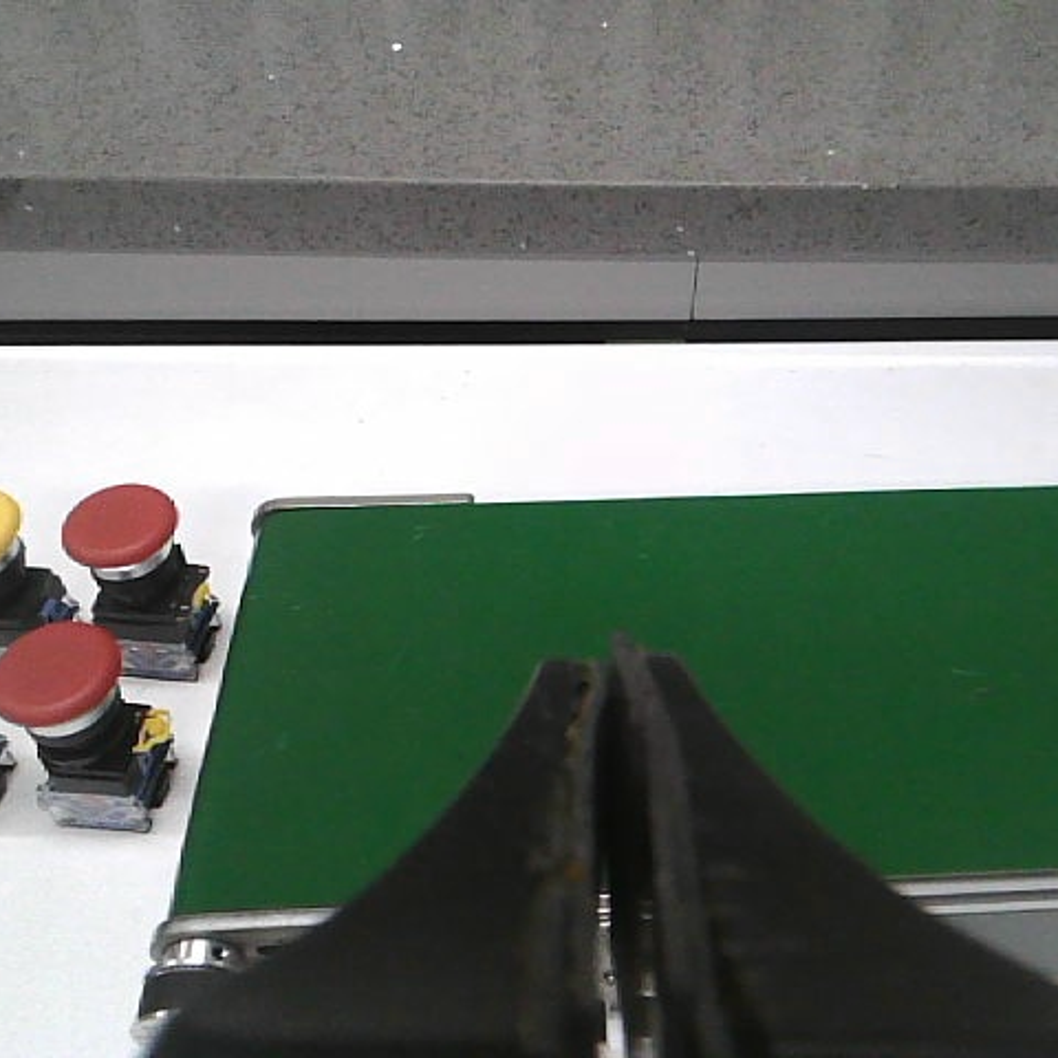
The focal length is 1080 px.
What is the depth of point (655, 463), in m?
0.515
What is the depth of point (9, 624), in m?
0.391
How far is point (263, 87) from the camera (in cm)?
57.4
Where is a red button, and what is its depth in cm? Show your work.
Position in the image: (117, 527)
Endpoints: (65, 526), (175, 526)
Size in the image = 175 − 65 = 110 px
Physical size ≈ 3.7 cm
Distance from the camera = focal length × physical size ÷ size in the image = 1080 × 3.7 ÷ 110 = 36.3 cm
